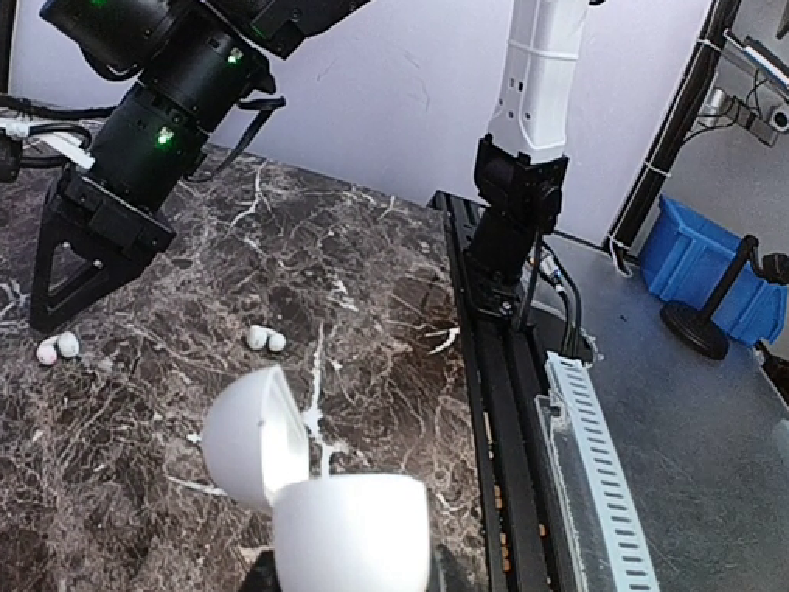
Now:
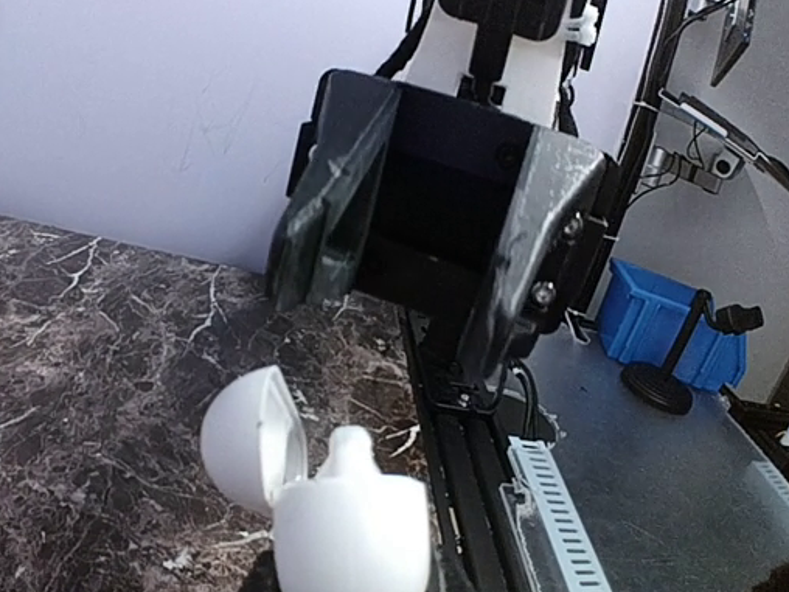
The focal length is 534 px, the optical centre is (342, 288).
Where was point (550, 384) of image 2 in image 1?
[591, 308]
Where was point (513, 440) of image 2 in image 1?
[551, 355]
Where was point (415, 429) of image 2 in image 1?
[454, 331]
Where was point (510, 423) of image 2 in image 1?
[549, 338]
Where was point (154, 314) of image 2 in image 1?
[197, 198]
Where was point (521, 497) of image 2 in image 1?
[556, 411]
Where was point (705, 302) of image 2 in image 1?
[752, 248]
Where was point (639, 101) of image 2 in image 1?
[703, 39]
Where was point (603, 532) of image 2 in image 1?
[634, 458]
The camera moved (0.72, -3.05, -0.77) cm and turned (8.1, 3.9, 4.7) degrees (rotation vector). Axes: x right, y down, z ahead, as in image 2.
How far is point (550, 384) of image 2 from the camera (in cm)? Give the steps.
In image 1: (591, 308)
Lens distortion: too large to triangulate
Depth by eye ≈ 58.5 cm
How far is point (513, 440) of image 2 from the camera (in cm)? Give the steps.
In image 1: (551, 355)
Lens distortion: too large to triangulate
Depth by eye ≈ 46.9 cm
